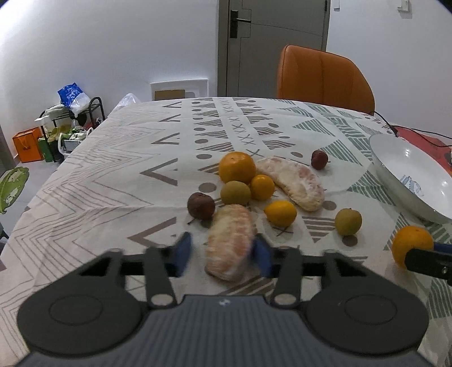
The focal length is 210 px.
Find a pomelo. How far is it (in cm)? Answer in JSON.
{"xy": [230, 241], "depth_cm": 13.2}
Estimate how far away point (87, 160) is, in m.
0.26
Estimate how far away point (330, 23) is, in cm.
116.0
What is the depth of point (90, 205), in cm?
19.4
